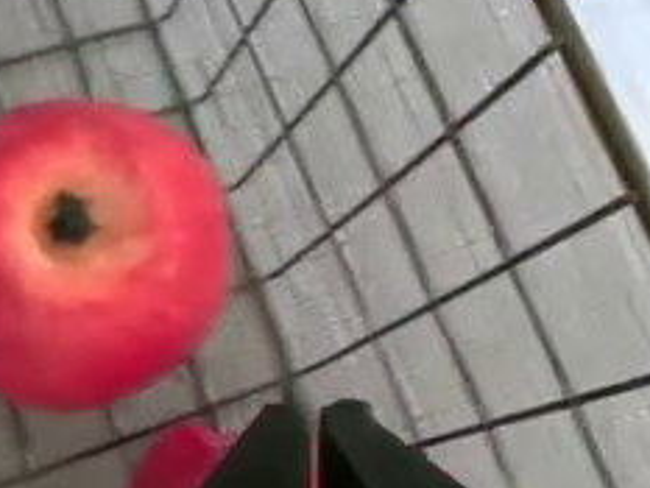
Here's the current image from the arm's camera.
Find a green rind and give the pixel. I can't see the green rind here.
